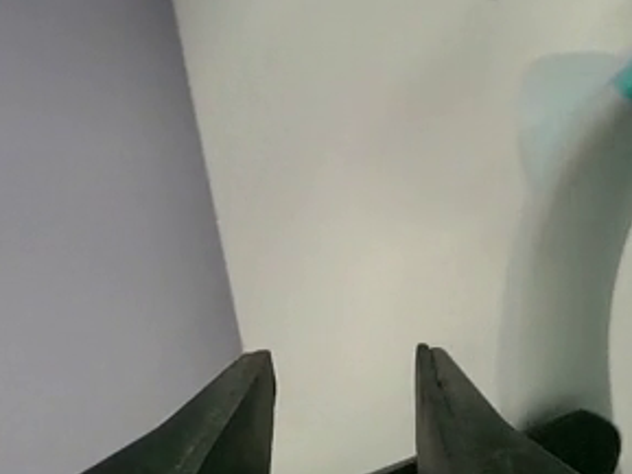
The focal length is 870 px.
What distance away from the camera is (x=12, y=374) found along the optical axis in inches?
25.90

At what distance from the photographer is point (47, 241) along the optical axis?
0.69m

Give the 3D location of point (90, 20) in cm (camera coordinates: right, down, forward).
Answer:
(-19.2, -18.5, 75.9)

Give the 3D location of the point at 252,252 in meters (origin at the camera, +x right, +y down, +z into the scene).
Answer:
(-0.042, 0.011, 0.586)

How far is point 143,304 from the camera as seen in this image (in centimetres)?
70.5

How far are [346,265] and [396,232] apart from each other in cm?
6.1

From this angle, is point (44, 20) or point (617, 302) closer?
point (617, 302)

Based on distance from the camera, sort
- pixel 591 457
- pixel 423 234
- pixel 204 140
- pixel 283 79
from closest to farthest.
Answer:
pixel 591 457
pixel 423 234
pixel 283 79
pixel 204 140

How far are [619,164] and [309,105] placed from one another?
0.31 m

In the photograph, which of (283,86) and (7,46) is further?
(7,46)

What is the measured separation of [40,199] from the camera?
702 mm

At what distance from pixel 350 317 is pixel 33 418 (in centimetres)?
31.9

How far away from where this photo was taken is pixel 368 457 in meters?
0.45

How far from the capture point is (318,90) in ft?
1.50

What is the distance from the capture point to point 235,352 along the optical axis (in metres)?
0.72

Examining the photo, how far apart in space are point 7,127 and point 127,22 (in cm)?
14.3

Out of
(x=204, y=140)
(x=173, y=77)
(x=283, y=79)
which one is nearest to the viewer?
(x=283, y=79)

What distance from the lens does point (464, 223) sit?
34.4 cm

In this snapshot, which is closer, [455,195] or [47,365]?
[455,195]

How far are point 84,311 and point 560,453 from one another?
0.55m

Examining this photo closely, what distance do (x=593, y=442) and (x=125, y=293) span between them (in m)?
0.55

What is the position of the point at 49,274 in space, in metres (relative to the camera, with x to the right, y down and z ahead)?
(-0.207, 0.029, 0.687)

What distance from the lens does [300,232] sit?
503mm
